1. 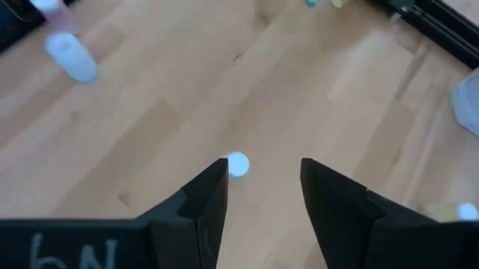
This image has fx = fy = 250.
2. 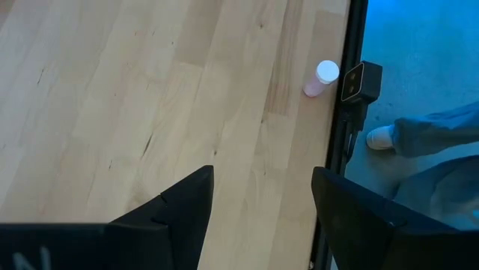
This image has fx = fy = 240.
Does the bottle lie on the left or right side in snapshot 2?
right

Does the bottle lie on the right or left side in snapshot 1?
left

